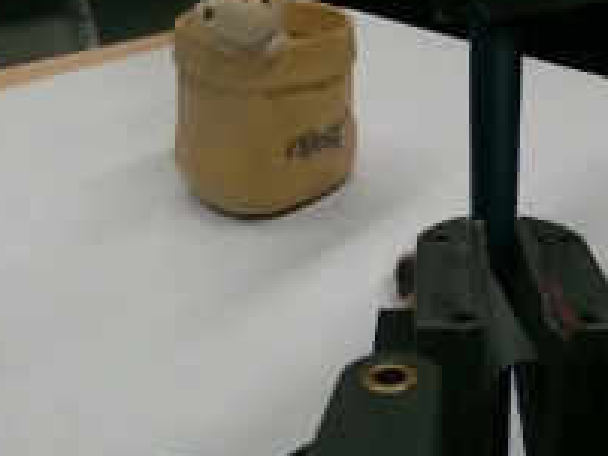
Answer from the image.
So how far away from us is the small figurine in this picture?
About 24.9 centimetres.
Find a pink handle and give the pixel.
I don't see any pink handle in this image.
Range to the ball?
I can't spot any ball.
